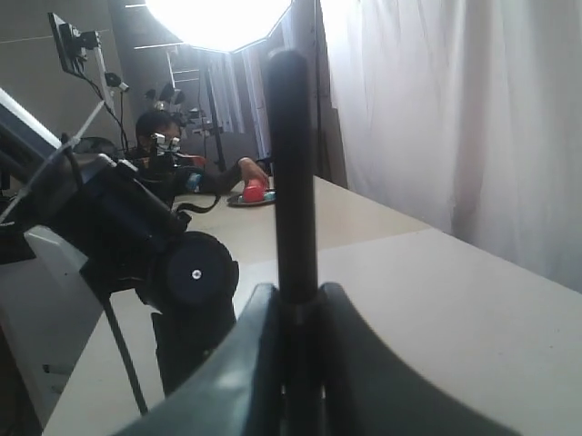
(1) From this vantage point, how far off is the surface at (380, 21)?
Solution: 163 centimeters
(2) From this vantage point, how far off is the surface at (202, 47)?
Solution: 251 centimeters
(3) From this vantage point, how far off is the surface at (187, 95)?
Solution: 476 centimeters
(4) From this vantage point, how far off is the surface at (438, 80)?
Solution: 126 centimeters
